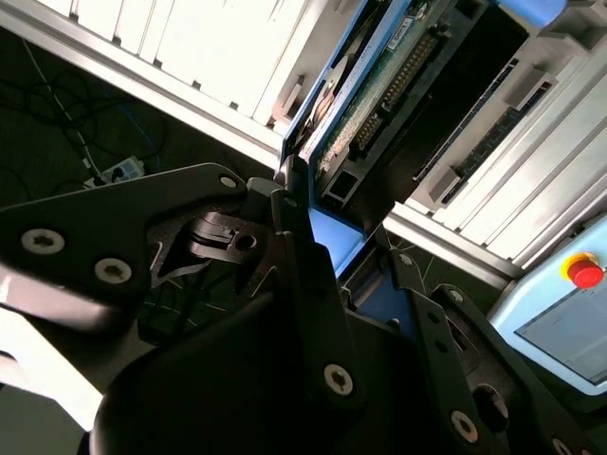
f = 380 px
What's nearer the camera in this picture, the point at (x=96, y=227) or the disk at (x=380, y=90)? The point at (x=96, y=227).
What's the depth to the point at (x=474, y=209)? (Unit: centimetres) 41.2 centimetres.
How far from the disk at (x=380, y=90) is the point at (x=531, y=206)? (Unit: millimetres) 370 millimetres.
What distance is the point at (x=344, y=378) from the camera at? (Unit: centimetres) 6.6 centimetres.
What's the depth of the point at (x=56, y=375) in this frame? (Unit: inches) 2.5 inches.
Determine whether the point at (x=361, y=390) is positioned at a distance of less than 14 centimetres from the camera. Yes.
